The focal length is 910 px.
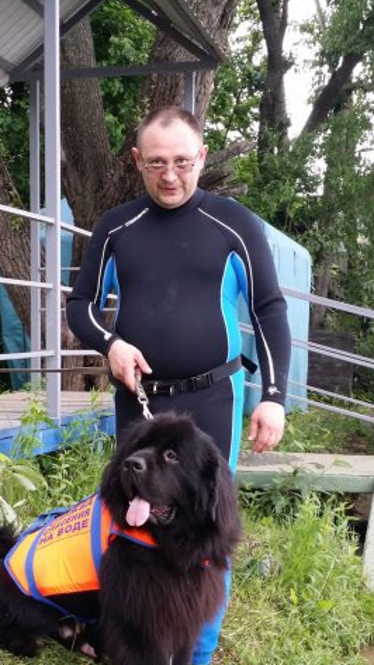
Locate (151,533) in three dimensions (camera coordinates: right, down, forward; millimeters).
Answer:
(-99, 560, 2506)

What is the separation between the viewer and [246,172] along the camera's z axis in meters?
14.1

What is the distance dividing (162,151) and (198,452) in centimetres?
91

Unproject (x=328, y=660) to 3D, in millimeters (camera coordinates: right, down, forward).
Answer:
(529, 1221, 3342)

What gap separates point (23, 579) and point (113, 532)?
1.56ft

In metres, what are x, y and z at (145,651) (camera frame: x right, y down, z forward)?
(-0.12, 0.93, 2.59)

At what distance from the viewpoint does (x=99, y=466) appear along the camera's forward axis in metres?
4.45

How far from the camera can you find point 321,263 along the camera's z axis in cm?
1330

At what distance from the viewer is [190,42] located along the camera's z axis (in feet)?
18.9

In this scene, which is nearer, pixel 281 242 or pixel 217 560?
pixel 217 560

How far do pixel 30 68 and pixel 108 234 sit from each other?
3726 mm

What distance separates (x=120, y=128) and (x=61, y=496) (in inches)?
308

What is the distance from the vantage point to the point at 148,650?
101 inches

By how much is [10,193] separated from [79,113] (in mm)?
813

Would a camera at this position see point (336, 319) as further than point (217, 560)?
Yes

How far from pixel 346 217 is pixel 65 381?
6.96m

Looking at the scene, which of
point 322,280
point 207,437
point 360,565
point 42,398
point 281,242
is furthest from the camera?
point 322,280

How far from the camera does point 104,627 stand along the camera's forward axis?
263 centimetres

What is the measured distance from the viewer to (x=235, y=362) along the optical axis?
2.91m

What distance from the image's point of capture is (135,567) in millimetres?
2527

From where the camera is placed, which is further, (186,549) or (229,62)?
(229,62)

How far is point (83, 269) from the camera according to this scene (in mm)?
3053

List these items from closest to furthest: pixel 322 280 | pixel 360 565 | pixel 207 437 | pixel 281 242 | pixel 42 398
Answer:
pixel 207 437 < pixel 360 565 < pixel 42 398 < pixel 281 242 < pixel 322 280
